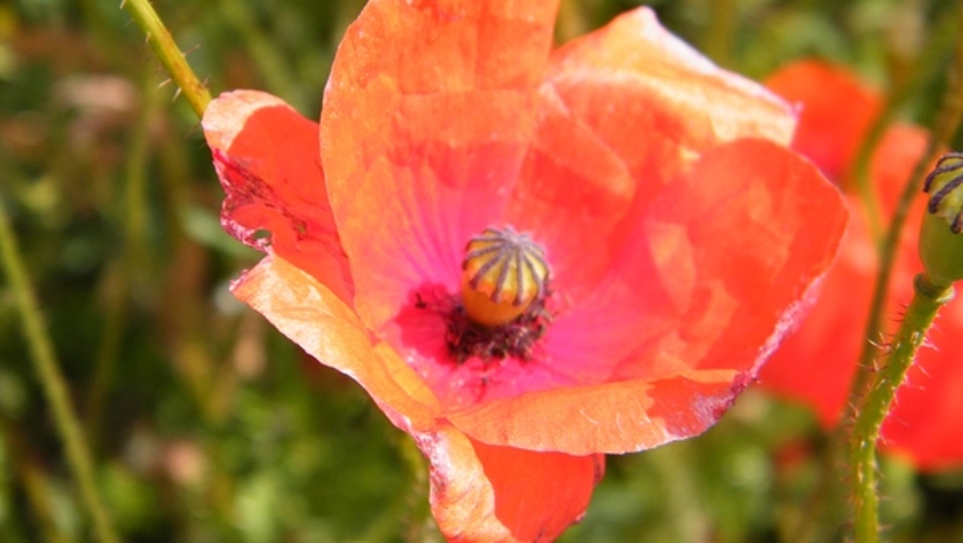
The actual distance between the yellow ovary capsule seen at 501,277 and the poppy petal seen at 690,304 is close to 0.022 meters.
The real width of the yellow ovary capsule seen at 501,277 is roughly 0.009 meters.
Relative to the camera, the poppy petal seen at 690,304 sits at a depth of 0.205 meters.
